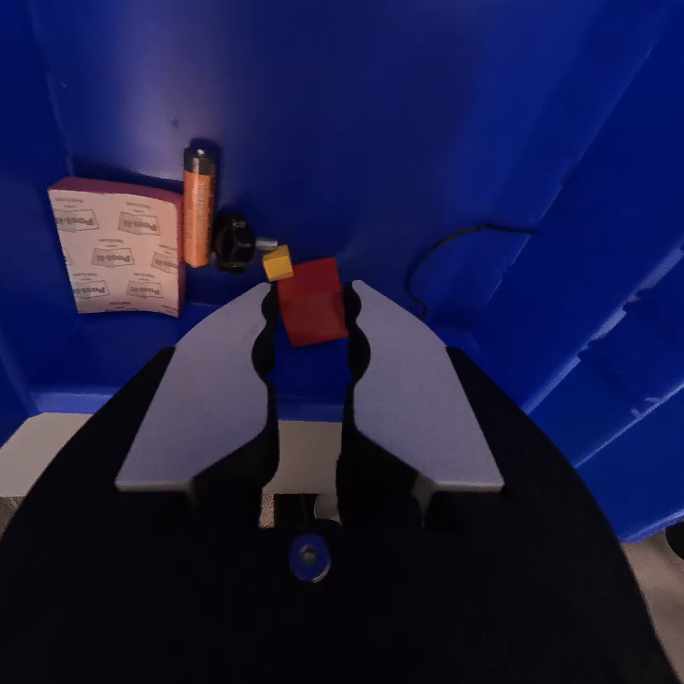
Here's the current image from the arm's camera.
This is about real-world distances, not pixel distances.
Any idea how far the spot at 450,88 is from the spot at 155,51? ~9.2 cm
Depth estimate for the spot at 91,591, please. Maybe 4.6 cm.
Any idea how far the spot at 194,351 is from the spot at 91,591? It comes to 5.3 cm.
Is the spot at 155,51 nearer to the camera than the spot at 463,102, or the other way round? The spot at 155,51 is nearer the lens.
What's the camera depth reading for the spot at 501,38? It's about 10.5 cm away.
What's the straight distance from the spot at 463,102 over to the spot at 501,38? It's about 1.9 cm.
Identify whichever of the spot at 450,88 and the spot at 194,351 lies farther from the camera. The spot at 450,88.
